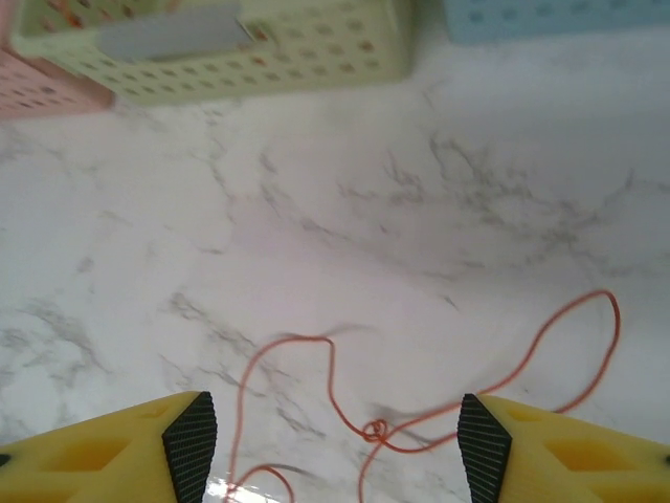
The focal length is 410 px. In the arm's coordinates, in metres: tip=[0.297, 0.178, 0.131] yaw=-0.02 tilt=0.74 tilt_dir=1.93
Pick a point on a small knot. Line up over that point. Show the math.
Small knot: at (375, 432)
Spot straight below the gripper: (416, 378)
Gap right in the picture ≈ -0.021 m
Gap up in the picture ≈ -0.026 m
Picture right, in the arm's axes = (cos(yaw), sin(yaw)) = (cos(-0.02), sin(-0.02)) = (1.000, -0.020)
Picture up, in the arm's axes = (-sin(yaw), cos(yaw)) = (0.020, 1.000)
Move = gap right × picture right + gap up × picture up = -0.021 × (1.000, -0.020) + (-0.026) × (0.020, 1.000) = (-0.022, -0.026) m
Goal = tip + move = (0.297, 0.178) + (-0.022, -0.026) = (0.275, 0.152) m
Length of the move = √((-0.022)² + (-0.026)²) = 0.034 m
Lined up to begin with (within 0.02 m)? 0.034 ≥ 0.02, so no
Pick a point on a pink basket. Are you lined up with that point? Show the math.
Pink basket: at (36, 89)
Spot straight below the gripper: (416, 378)
Gap right in the picture ≈ -0.234 m
Gap up in the picture ≈ 0.180 m
Picture right, in the arm's axes = (cos(yaw), sin(yaw)) = (cos(-0.02), sin(-0.02)) = (1.000, -0.020)
Picture up, in the arm's axes = (-sin(yaw), cos(yaw)) = (0.020, 1.000)
Move = gap right × picture right + gap up × picture up = -0.234 × (1.000, -0.020) + 0.180 × (0.020, 1.000) = (-0.230, 0.185) m
Goal = tip + move = (0.297, 0.178) + (-0.230, 0.185) = (0.067, 0.363) m
Length of the move = √((-0.230)² + 0.185²) = 0.295 m
Lined up (within 0.02 m)? 0.295 ≥ 0.02, so no
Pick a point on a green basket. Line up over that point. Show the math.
Green basket: at (310, 44)
Spot straight below the gripper: (416, 378)
Gap right in the picture ≈ -0.034 m
Gap up in the picture ≈ 0.153 m
Picture right, in the arm's axes = (cos(yaw), sin(yaw)) = (cos(-0.02), sin(-0.02)) = (1.000, -0.020)
Picture up, in the arm's axes = (-sin(yaw), cos(yaw)) = (0.020, 1.000)
Move = gap right × picture right + gap up × picture up = -0.034 × (1.000, -0.020) + 0.153 × (0.020, 1.000) = (-0.031, 0.154) m
Goal = tip + move = (0.297, 0.178) + (-0.031, 0.154) = (0.266, 0.332) m
Length of the move = √((-0.031)² + 0.154²) = 0.157 m
Lined up to begin with (within 0.02 m)? 0.157 ≥ 0.02, so no
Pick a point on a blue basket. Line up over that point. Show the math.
Blue basket: at (475, 21)
Spot straight below the gripper: (416, 378)
Gap right in the picture ≈ 0.041 m
Gap up in the picture ≈ 0.168 m
Picture right, in the arm's axes = (cos(yaw), sin(yaw)) = (cos(-0.02), sin(-0.02)) = (1.000, -0.020)
Picture up, in the arm's axes = (-sin(yaw), cos(yaw)) = (0.020, 1.000)
Move = gap right × picture right + gap up × picture up = 0.041 × (1.000, -0.020) + 0.168 × (0.020, 1.000) = (0.044, 0.167) m
Goal = tip + move = (0.297, 0.178) + (0.044, 0.167) = (0.341, 0.345) m
Length of the move = √(0.044² + 0.167²) = 0.173 m
Lined up to begin with (within 0.02 m)? 0.173 ≥ 0.02, so no
